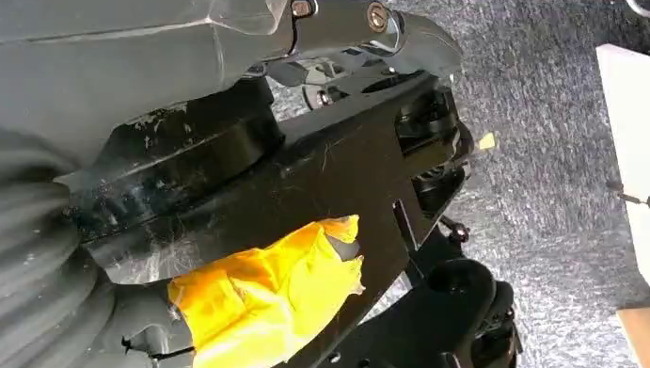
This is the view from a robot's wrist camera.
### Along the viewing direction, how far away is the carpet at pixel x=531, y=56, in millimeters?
413

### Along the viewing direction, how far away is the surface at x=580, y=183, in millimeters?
444

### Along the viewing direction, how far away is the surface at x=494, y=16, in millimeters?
410

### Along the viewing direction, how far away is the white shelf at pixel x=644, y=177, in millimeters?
369

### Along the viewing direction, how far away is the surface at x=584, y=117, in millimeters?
418

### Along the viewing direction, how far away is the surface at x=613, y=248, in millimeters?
456

